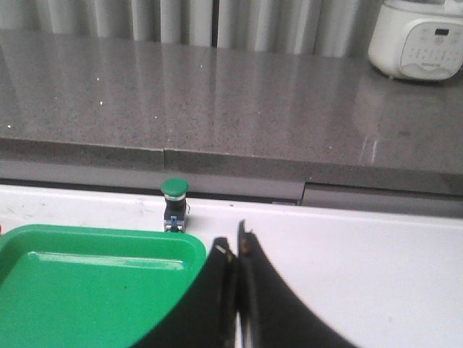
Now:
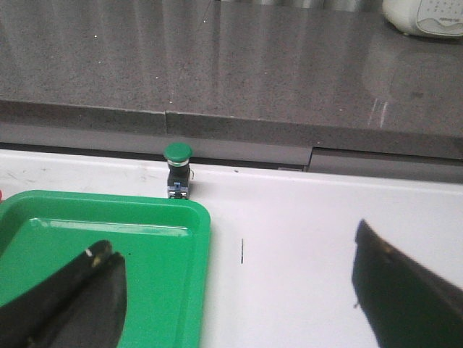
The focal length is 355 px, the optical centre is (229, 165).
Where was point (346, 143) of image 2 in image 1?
[337, 178]
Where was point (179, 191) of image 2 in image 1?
[176, 224]
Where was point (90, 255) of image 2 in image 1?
on the gripper
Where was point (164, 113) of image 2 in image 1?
[162, 150]
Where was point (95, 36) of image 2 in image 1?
[98, 79]
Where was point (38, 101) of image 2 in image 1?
[41, 138]
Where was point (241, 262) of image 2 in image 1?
hidden
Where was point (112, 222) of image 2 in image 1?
[108, 256]
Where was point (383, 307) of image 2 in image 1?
on the gripper
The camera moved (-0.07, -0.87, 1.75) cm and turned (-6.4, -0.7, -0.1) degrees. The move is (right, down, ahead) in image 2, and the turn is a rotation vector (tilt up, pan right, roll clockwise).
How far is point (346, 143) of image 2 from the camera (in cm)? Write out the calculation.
Match in image 1: (337, 178)
Lens distortion: small
Without the rotation = (337, 178) rotated by (6.4, 0.7, 0.1) degrees = (342, 138)
Parallax in y = 138 - 143 = -5 px, too small to triangulate
Depth ~ 53.4 cm
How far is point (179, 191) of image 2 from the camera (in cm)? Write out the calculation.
Match in image 1: (176, 224)
Lens distortion: small
Without the rotation = (176, 224) rotated by (6.4, 0.7, 0.1) degrees = (181, 184)
Parallax in y = 184 - 191 = -7 px, too small to triangulate
Depth ~ 50.2 cm
